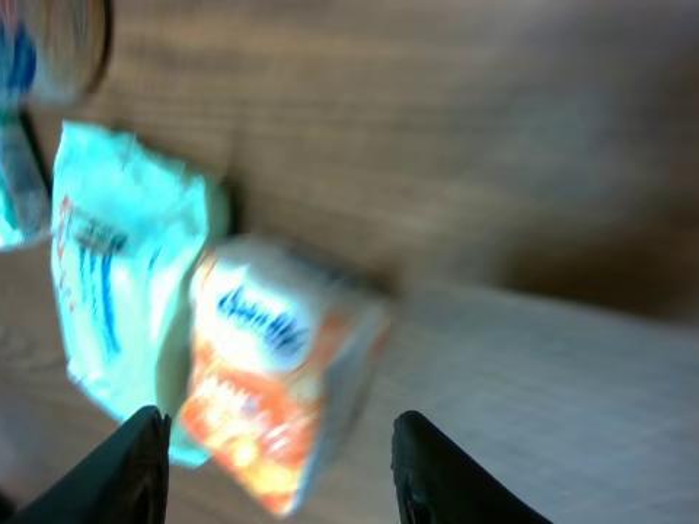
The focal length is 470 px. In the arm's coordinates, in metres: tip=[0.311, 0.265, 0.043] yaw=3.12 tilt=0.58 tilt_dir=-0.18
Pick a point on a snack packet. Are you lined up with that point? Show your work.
Snack packet: at (289, 322)
Where the gripper would land: (389, 333)
Offset right in the image ≈ -0.016 m
Offset up in the image ≈ 0.010 m
Image right, in the arm's axes = (cos(yaw), sin(yaw)) = (cos(3.12), sin(3.12)) = (-1.000, 0.022)
Image up, in the arm's axes = (-sin(yaw), cos(yaw)) = (-0.022, -1.000)
Move = offset right · image right + offset up · image up = -0.016 · (-1.000, 0.022) + 0.010 · (-0.022, -1.000) = (0.016, -0.010) m
New position = tip + move = (0.311, 0.265) + (0.016, -0.010) = (0.327, 0.255) m
Distance to move = √(0.016² + (-0.010)²) = 0.019 m
Lined up (within 0.02 m)? 0.019 < 0.02, so yes
